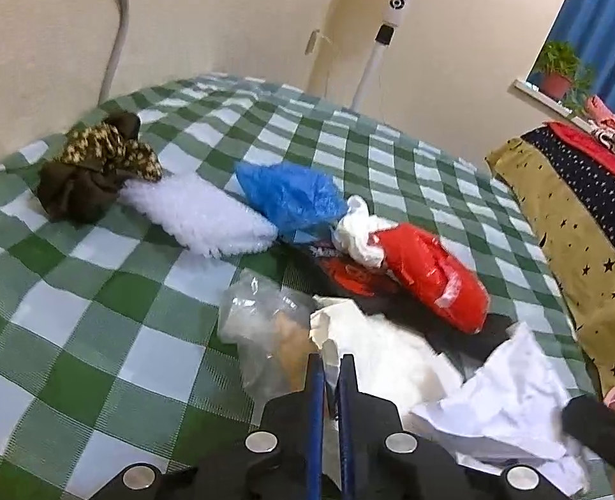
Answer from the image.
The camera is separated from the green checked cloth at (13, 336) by 5.3 in.
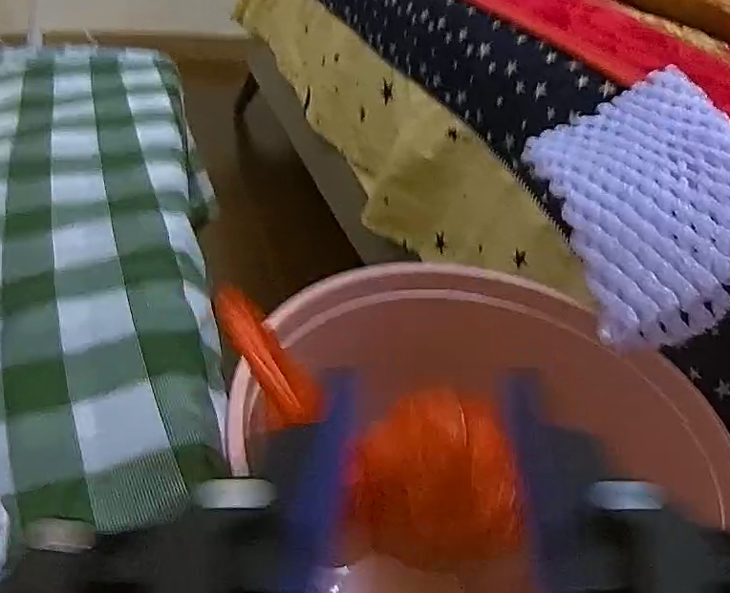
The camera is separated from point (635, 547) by 2.6 in.
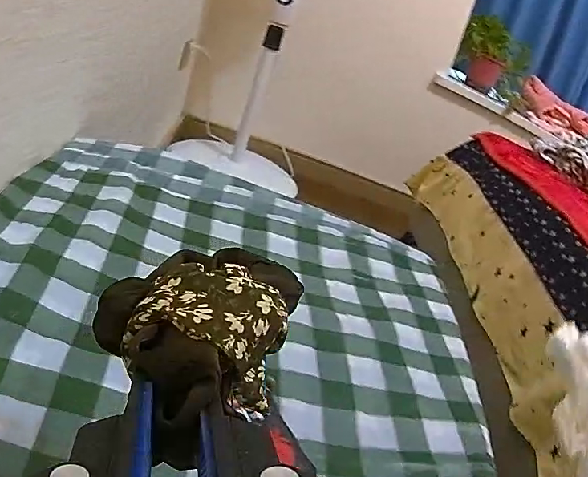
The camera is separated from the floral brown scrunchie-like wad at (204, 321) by 4.6 in.
